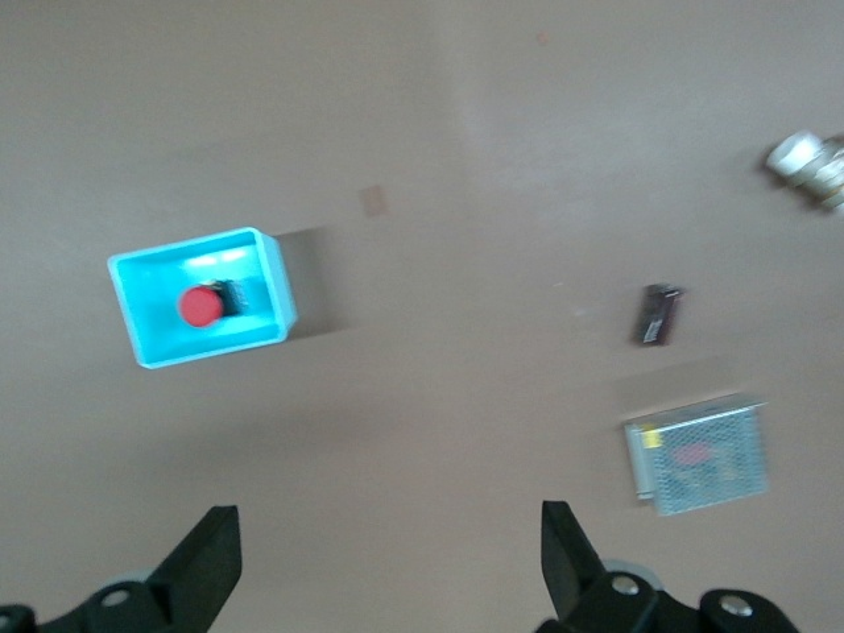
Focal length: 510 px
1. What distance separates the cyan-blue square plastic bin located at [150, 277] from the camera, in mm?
517 mm
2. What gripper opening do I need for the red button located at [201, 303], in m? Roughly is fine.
0.04 m
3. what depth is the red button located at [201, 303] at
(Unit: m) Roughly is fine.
0.47 m
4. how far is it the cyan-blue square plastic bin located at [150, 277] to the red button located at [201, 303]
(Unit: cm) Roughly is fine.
9 cm
